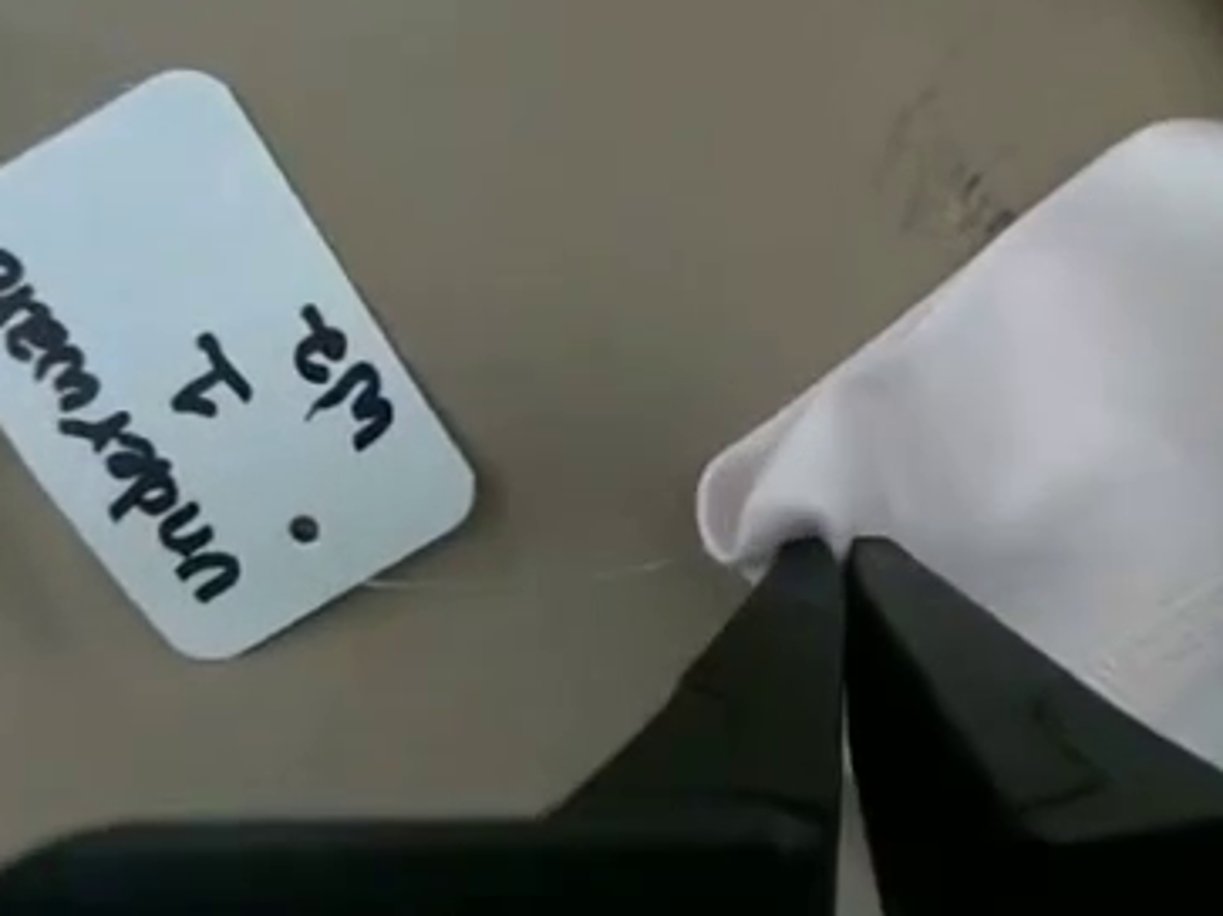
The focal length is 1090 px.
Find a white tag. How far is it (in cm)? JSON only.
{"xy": [122, 284], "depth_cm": 10.6}
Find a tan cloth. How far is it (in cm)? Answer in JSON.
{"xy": [668, 72], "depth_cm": 11.2}
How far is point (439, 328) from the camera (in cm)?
11.0
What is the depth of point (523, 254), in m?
0.111
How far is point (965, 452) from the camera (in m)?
0.116
